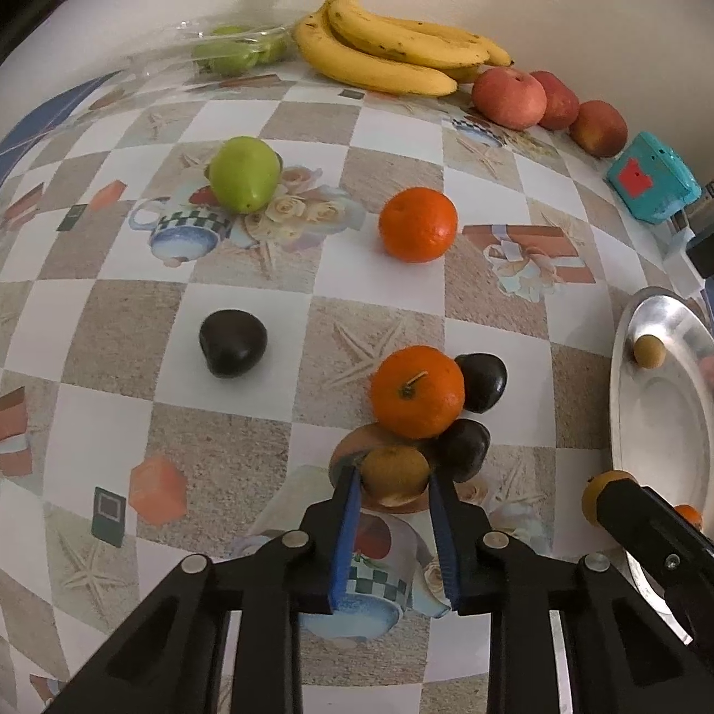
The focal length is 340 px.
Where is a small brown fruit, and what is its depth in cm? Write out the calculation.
Position in the image: (395, 470)
Endpoints: (387, 446), (405, 504)
Size in the image = √((405 − 387)² + (504 − 446)²) = 61 px
Physical size ≈ 2.3 cm
Depth = focal length × physical size ÷ size in the image = 340 × 2.3 ÷ 61 = 12.8 cm
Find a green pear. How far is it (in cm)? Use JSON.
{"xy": [245, 173], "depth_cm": 13.1}
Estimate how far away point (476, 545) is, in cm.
7.8
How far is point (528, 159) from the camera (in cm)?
23.1
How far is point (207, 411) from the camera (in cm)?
13.0
